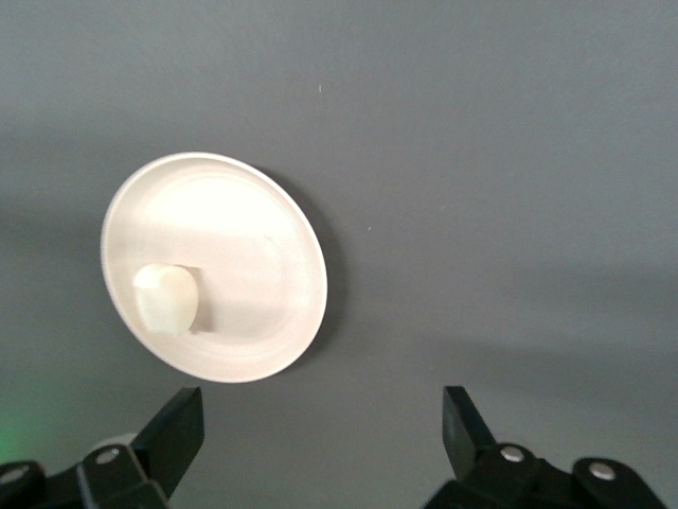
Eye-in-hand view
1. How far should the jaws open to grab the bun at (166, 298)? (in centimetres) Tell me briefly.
The bun at (166, 298) has a width of 5 centimetres.
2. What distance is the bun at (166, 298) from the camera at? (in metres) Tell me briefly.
The range from the camera to the bun at (166, 298) is 0.35 metres.
